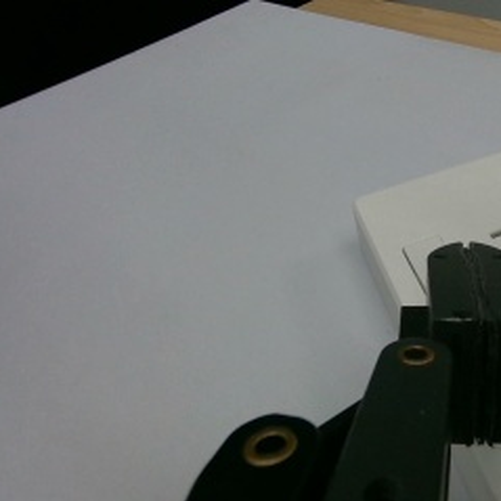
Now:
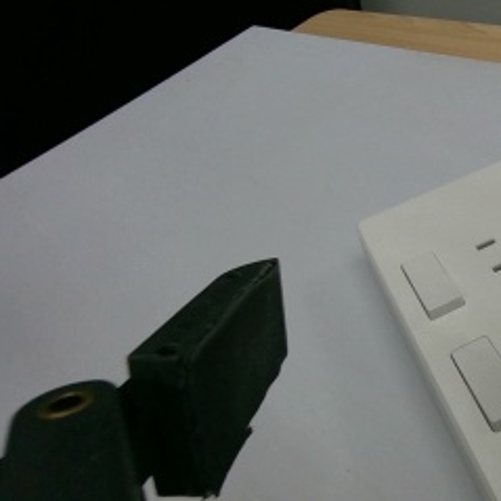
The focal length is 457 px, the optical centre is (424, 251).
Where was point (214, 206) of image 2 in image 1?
[193, 175]
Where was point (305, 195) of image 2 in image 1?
[295, 171]
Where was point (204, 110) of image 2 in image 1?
[192, 76]
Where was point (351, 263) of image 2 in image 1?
[342, 246]
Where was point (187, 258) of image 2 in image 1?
[155, 228]
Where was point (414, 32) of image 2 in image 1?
[422, 22]
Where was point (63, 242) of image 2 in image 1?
[14, 200]
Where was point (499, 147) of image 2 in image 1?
out of view
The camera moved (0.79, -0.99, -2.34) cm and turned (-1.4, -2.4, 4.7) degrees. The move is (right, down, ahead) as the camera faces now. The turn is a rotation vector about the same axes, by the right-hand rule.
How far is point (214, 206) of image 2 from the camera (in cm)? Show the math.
Same point in image 1: (193, 175)
Lens distortion: small
Without the rotation = (193, 175) rotated by (1.4, 2.4, -4.7) degrees = (210, 183)
Parallax in y = 183 - 206 = -23 px
Pixels from centre = 183 - 251 = -68 px
Depth = (focal length * move down - pixels from centre * move ahead) / parallax = (457 * (-0.99) - (-68) * (-2.34)) / (-23) = (-452.43 - 159.12) / (-23) = -611.55 / (-23) = 26.6 cm
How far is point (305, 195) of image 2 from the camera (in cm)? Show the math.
Same point in image 1: (295, 171)
Lens distortion: small
Without the rotation = (295, 171) rotated by (1.4, 2.4, -4.7) degrees = (308, 170)
Parallax in y = 170 - 195 = -25 px
Pixels from centre = 170 - 251 = -81 px
Depth = (focal length * move down - pixels from centre * move ahead) / parallax = (457 * (-0.99) - (-81) * (-2.34)) / (-25) = (-452.43 - 189.54) / (-25) = -641.97 / (-25) = 25.7 cm
